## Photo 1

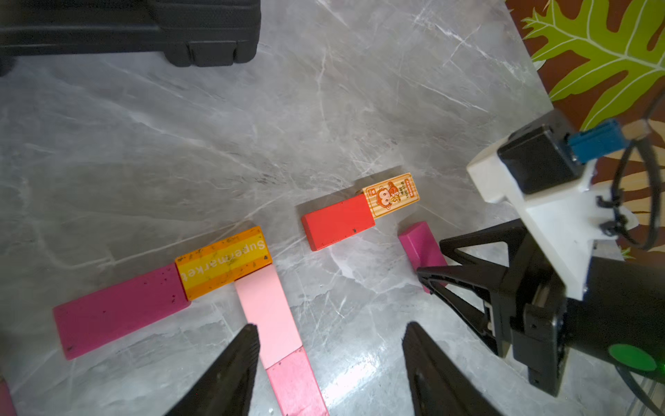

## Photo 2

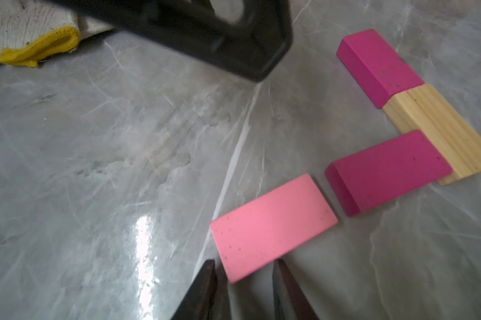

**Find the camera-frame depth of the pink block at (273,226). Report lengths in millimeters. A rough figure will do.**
94

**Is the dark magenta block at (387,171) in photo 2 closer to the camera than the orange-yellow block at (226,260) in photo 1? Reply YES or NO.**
YES

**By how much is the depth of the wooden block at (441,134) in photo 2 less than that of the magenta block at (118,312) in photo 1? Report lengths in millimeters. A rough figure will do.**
26

